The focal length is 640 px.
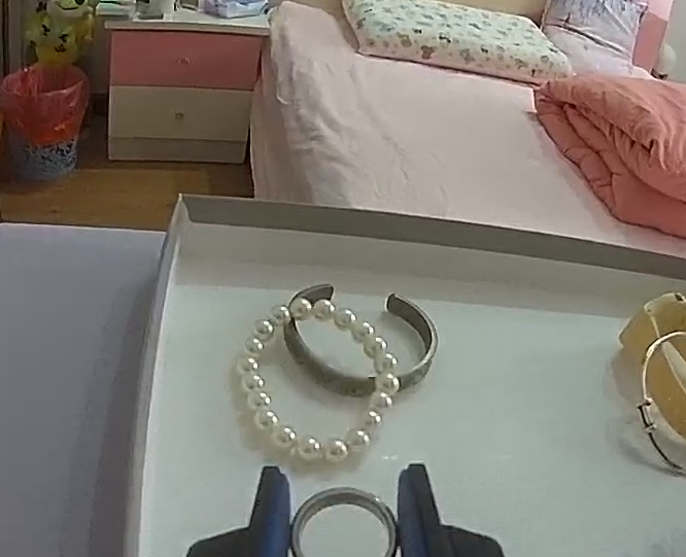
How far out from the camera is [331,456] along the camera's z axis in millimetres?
221

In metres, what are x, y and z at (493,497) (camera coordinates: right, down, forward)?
(0.058, 0.082, 0.225)

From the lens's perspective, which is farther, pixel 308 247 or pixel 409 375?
pixel 308 247

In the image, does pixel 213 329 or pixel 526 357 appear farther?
pixel 526 357

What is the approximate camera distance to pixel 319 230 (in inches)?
12.29

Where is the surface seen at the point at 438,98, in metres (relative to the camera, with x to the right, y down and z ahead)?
(0.231, -0.443, 1.494)

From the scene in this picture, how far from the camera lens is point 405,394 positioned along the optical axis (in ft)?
0.856

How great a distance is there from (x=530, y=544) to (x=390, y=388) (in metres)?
0.081

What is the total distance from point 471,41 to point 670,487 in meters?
1.635

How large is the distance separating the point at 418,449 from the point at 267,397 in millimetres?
62

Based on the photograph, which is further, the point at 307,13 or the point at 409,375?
the point at 307,13

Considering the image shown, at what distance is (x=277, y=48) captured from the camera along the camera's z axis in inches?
64.82

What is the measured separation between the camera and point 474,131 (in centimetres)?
136.8

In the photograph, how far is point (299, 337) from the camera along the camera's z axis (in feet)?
0.860

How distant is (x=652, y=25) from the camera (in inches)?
83.31

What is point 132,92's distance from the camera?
174.0cm

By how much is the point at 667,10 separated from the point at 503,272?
237.5 cm

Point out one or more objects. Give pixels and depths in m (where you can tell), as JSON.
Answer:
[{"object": "bed", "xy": [451, 113], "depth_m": 1.423}, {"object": "silver cuff", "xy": [364, 345], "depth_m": 0.258}, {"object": "cream watch", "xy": [667, 345], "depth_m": 0.286}, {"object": "pearl bracelet", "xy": [312, 381]}, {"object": "silver ring bangle", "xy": [345, 544]}]
